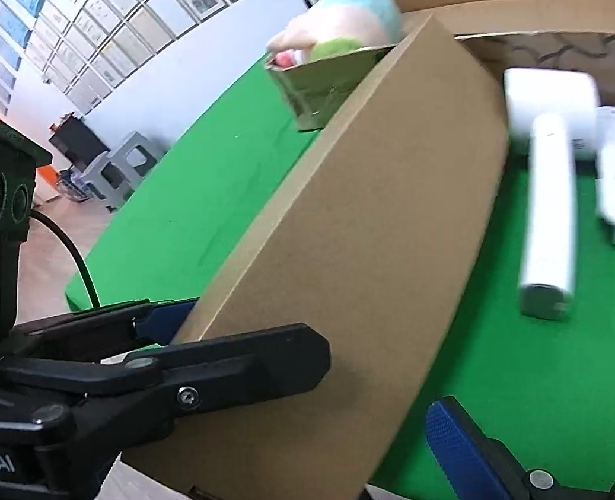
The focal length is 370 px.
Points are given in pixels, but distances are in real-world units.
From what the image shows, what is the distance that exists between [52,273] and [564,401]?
146.56 inches

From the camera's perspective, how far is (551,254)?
0.466 feet

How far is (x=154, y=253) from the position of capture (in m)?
0.386

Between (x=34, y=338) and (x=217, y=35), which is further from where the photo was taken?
(x=217, y=35)

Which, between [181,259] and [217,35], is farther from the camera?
[217,35]

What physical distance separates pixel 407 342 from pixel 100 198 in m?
3.718

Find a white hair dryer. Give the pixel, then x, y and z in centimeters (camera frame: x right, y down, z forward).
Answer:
(549,197), at (12.5, -3.1, 15.7)

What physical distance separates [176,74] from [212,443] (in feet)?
8.255

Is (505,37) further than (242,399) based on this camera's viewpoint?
Yes

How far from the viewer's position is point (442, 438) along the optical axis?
9.0 cm

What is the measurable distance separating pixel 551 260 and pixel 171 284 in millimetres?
304

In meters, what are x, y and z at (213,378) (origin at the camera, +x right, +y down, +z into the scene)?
(-0.022, 0.030, 0.079)

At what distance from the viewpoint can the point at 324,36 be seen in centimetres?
30.3

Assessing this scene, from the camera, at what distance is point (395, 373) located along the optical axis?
13.2 cm

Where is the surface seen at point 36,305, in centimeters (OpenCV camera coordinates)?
(-246.5, 43.5, 262.6)

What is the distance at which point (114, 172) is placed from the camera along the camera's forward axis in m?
2.980

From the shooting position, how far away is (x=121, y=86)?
2451 mm

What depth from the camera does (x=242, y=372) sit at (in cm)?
8.3
